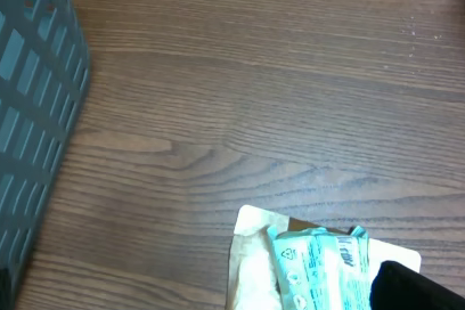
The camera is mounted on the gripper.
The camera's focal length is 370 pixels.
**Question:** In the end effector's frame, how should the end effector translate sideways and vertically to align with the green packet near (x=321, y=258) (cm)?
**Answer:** right by 10.9, down by 12.8

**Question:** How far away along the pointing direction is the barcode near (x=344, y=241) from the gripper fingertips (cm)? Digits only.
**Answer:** 16.1

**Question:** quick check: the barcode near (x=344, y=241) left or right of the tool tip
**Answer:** right

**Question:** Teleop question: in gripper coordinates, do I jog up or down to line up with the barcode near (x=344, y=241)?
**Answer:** down

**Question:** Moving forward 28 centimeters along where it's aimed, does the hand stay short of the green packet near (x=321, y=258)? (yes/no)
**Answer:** No

